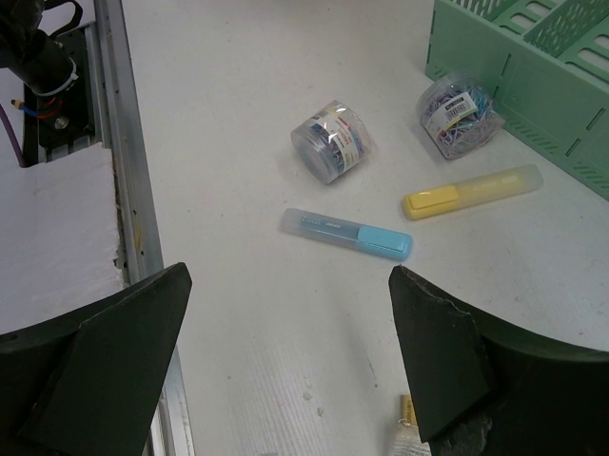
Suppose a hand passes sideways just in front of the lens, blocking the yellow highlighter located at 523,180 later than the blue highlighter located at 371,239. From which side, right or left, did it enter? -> left
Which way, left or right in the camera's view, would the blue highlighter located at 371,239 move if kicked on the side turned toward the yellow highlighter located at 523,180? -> left
